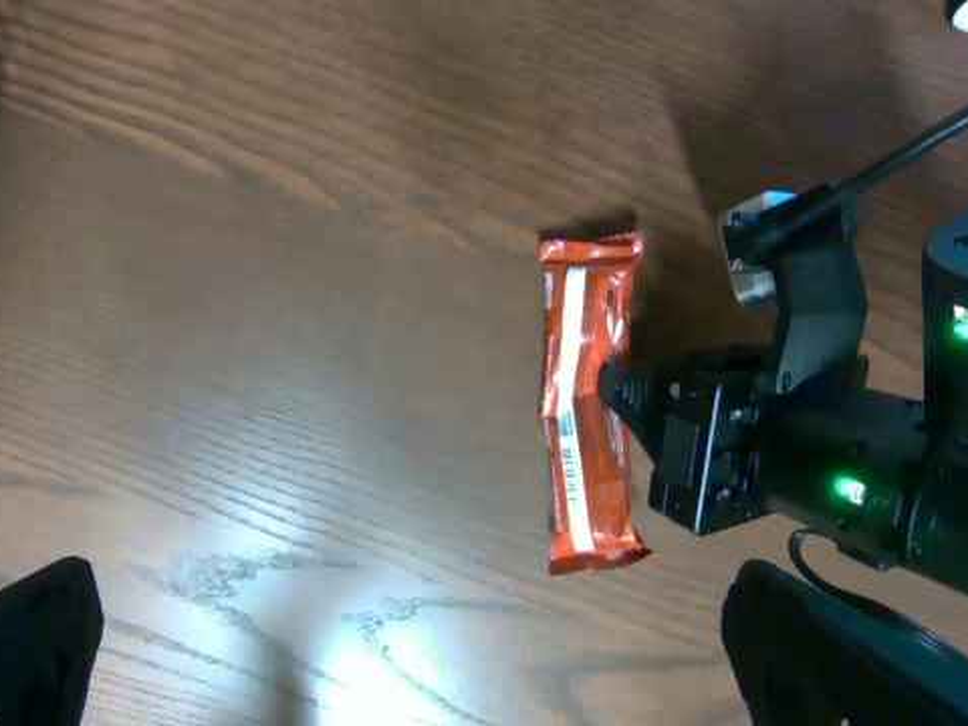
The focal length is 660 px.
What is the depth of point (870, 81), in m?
0.349
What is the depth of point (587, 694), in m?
0.375
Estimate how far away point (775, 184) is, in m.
0.353
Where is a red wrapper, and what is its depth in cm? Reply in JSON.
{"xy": [591, 269], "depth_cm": 34.5}
